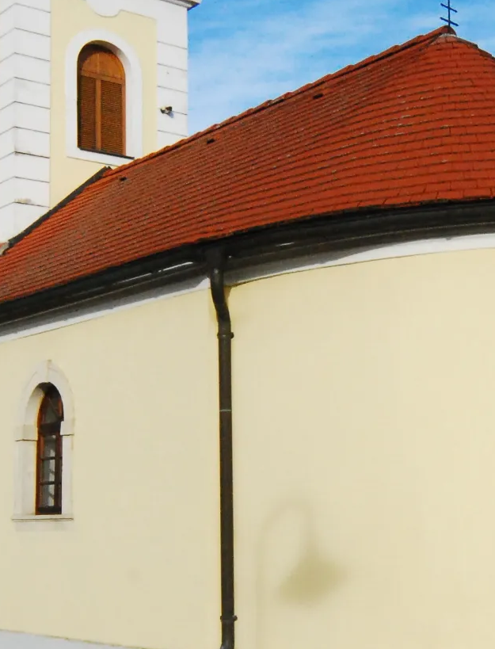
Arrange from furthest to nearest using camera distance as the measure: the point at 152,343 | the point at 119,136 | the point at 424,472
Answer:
the point at 119,136, the point at 152,343, the point at 424,472

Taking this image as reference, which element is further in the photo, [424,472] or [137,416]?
[137,416]

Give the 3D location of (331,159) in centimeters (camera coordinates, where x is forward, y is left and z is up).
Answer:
(1278, -85, 167)

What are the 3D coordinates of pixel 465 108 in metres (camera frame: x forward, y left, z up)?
(12.55, -2.19, 2.17)

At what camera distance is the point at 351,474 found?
1153 centimetres

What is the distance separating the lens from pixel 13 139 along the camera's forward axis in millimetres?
19528

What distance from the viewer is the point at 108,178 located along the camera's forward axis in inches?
772

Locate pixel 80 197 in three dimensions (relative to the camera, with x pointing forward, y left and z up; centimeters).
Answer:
(1963, 255, 195)

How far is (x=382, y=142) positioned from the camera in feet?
41.0

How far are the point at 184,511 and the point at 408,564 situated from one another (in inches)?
102

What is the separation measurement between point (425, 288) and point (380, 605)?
2.79 m

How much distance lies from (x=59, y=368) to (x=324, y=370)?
4.40m

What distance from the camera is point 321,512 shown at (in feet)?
38.3

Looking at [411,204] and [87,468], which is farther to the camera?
[87,468]

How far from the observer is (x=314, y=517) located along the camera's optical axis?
38.5ft

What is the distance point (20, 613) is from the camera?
50.6 feet

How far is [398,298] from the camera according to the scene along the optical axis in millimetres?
11440

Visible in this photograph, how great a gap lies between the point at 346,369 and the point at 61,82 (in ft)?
33.5

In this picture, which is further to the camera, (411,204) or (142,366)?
(142,366)

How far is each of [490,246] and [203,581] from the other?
166 inches

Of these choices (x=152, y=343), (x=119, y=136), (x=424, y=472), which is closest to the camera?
(x=424, y=472)

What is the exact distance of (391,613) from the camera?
11211 mm

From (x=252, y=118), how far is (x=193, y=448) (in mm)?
5630
